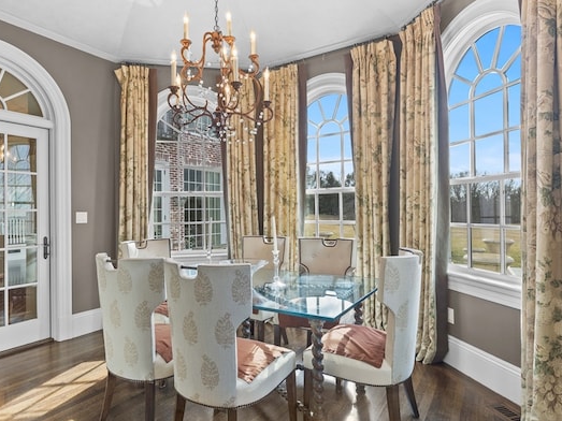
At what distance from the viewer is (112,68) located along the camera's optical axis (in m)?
4.04

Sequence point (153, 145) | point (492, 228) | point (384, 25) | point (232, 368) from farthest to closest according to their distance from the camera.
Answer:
point (153, 145) → point (384, 25) → point (492, 228) → point (232, 368)

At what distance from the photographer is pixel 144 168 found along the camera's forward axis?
4081 mm

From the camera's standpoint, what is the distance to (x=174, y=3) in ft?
11.8

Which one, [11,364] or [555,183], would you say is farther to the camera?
[11,364]

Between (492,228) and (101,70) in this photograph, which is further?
(101,70)

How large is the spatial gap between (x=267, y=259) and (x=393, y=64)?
222 centimetres

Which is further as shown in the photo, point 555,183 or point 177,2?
point 177,2

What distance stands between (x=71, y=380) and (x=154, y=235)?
2.03m

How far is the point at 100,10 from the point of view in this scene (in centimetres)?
347

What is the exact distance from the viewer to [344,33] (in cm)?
372

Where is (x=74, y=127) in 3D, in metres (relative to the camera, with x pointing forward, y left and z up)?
(3.70, 2.20, 0.88)

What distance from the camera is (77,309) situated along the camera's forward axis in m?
3.71

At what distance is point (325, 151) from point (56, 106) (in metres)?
2.91

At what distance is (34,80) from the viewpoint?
341cm

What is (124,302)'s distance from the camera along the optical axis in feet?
6.13

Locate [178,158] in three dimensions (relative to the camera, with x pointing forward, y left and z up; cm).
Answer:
(454, 132, 67)

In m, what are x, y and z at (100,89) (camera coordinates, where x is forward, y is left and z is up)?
(3.94, 2.04, 1.36)

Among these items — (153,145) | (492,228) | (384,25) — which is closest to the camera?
(492,228)

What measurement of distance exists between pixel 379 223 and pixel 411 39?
1685 millimetres

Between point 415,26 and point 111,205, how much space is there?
362 cm

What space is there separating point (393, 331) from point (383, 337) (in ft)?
1.10

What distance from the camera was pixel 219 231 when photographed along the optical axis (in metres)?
4.71
